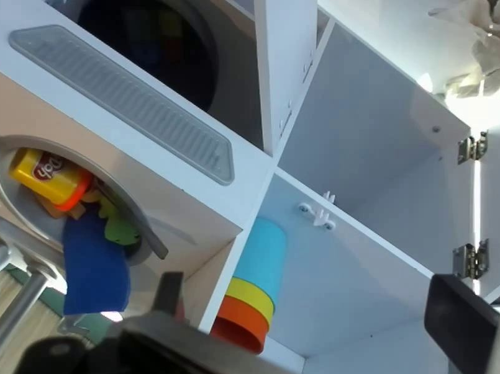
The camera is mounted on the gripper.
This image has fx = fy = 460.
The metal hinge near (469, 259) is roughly 0.04 meters across.
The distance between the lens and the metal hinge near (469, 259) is 0.49 meters.
